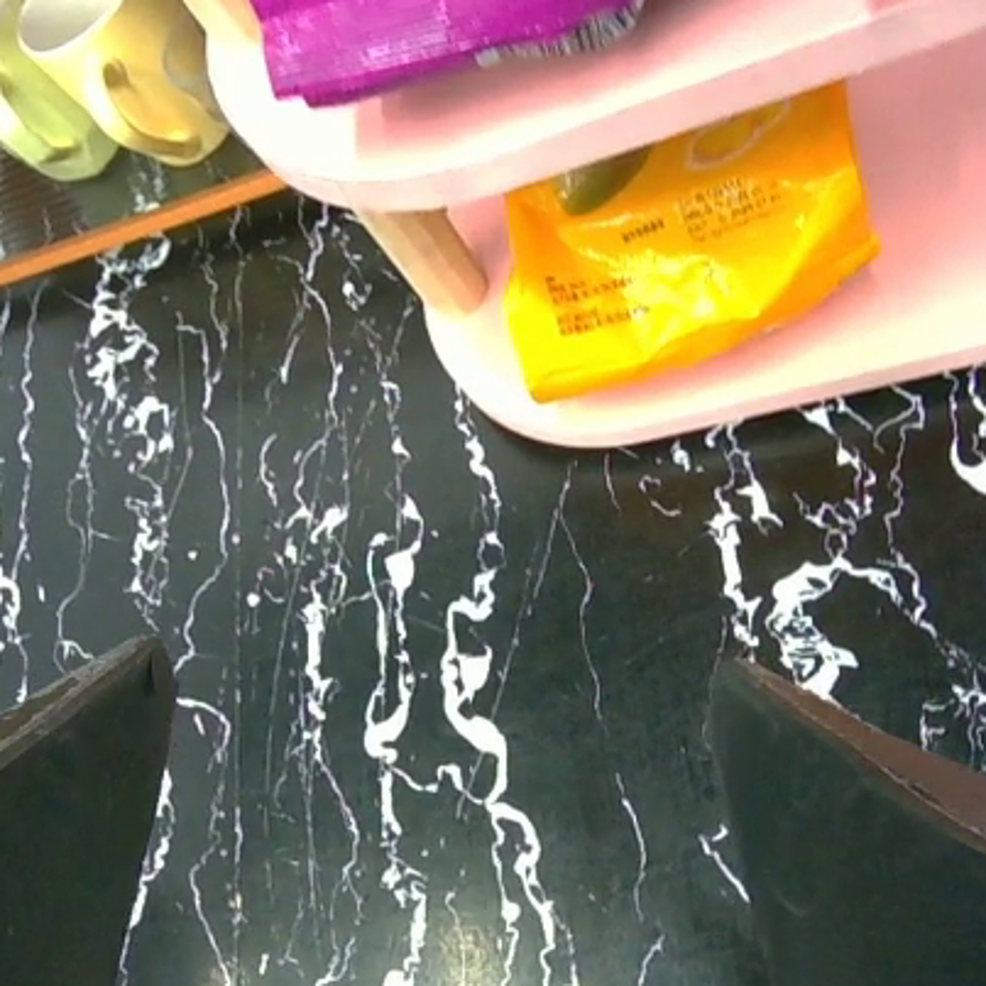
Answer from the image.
Relative to my fingertips, how far to the side is the purple bag at (351, 28)? Round it. 2cm left, approximately.
With 9cm more along my pointing direction, would I still be short of the purple bag at (351, 28)? Yes
